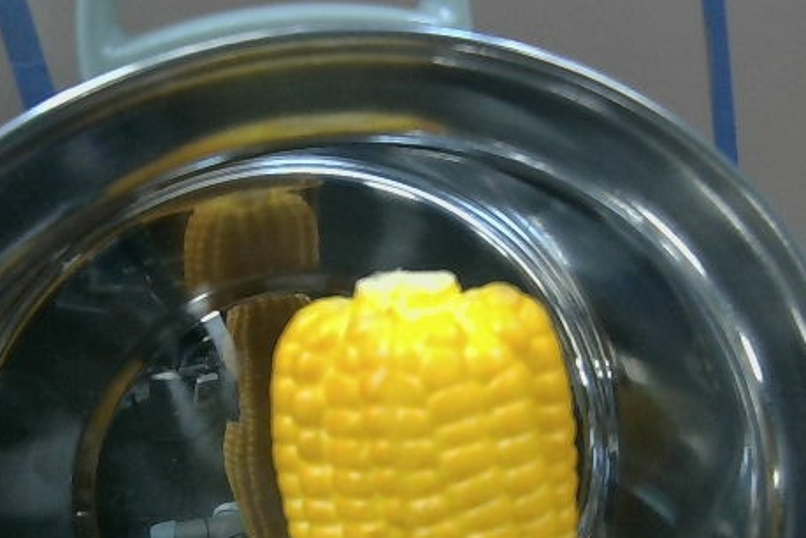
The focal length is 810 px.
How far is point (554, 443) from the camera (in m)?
0.128
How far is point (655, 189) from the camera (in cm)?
16.5
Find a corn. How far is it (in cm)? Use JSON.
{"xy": [427, 456], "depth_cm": 12.0}
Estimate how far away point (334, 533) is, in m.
0.128
